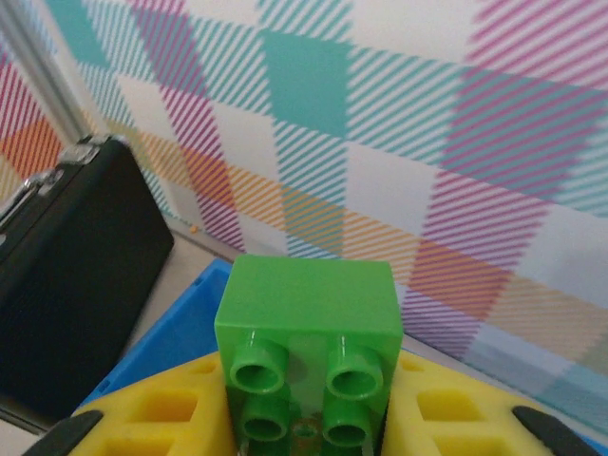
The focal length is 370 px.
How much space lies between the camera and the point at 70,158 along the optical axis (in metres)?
0.417

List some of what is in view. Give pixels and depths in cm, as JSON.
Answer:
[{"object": "green brick", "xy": [309, 324], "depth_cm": 6.7}]

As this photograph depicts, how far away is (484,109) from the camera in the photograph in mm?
262

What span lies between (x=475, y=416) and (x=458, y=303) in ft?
1.219

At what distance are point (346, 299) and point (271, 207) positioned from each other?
42.5cm

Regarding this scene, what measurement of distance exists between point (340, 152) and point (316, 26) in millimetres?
114

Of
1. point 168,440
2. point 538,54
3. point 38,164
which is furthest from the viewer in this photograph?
point 38,164

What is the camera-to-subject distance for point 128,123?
0.557 metres

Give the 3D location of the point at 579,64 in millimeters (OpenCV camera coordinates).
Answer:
(164, -96, 216)

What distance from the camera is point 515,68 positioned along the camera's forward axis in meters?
0.236

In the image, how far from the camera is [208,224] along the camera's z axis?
2.053 ft

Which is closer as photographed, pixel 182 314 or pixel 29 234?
pixel 29 234

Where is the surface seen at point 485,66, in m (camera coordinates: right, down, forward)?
(0.123, -0.108, 0.244)

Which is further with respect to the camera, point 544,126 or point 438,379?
point 544,126

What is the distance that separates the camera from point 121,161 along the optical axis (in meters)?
0.445

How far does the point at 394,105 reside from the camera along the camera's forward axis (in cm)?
30.0

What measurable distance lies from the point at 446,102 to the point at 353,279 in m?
0.243

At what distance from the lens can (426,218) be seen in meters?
0.358
